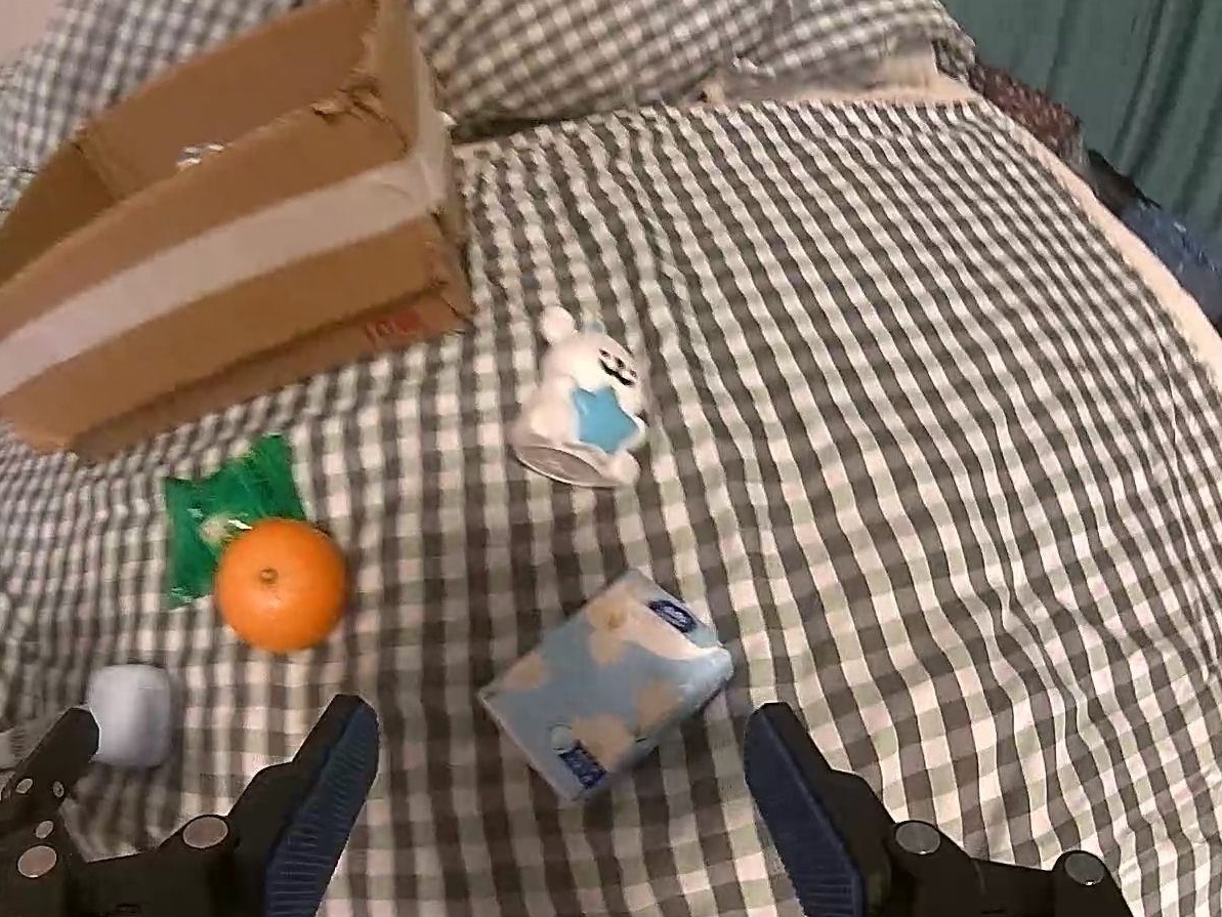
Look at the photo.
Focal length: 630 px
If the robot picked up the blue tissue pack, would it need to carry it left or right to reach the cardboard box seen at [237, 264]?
left

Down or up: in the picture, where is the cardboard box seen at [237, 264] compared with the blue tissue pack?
up

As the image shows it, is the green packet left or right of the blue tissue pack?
left

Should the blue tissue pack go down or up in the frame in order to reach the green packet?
up

